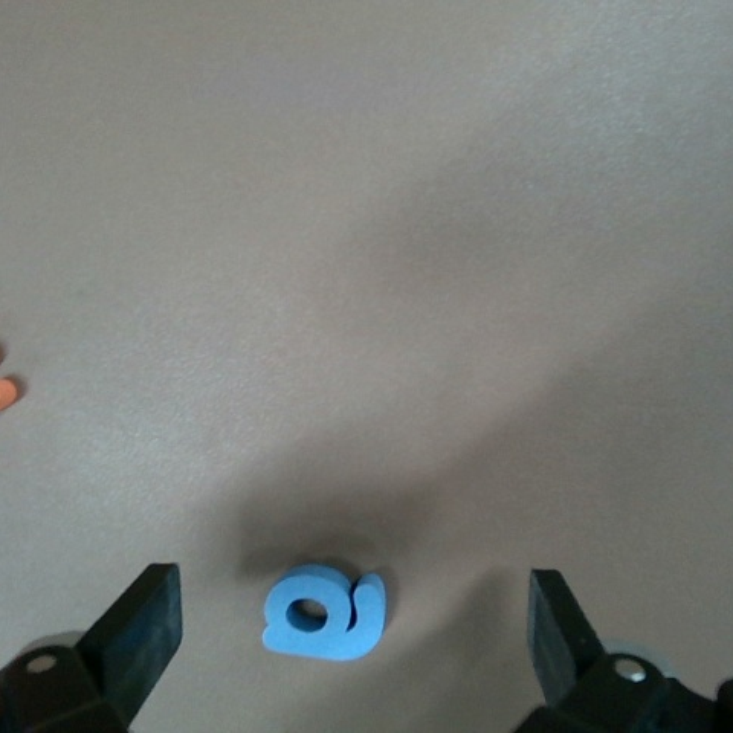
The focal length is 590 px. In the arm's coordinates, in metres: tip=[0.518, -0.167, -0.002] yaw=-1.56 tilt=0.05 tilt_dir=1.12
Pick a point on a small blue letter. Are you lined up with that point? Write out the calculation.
Small blue letter: at (324, 613)
Spot straight below the gripper: (355, 596)
Gap right in the picture: about -0.009 m
Gap up in the picture: about -0.007 m
Picture right, in the arm's axes = (cos(yaw), sin(yaw)) = (cos(-1.56), sin(-1.56)) = (0.011, -1.000)
Picture up, in the arm's axes = (-sin(yaw), cos(yaw)) = (1.000, 0.011)
Move = gap right * picture right + gap up * picture up = -0.009 * (0.011, -1.000) + (-0.007) * (1.000, 0.011) = (-0.007, 0.009) m
New position = tip + move = (0.518, -0.167) + (-0.007, 0.009) = (0.511, -0.158) m
Length of the move = sqrt((-0.007)^2 + 0.009^2) = 0.011 m
Lined up (within 0.02 m)? 0.011 < 0.02, so yes
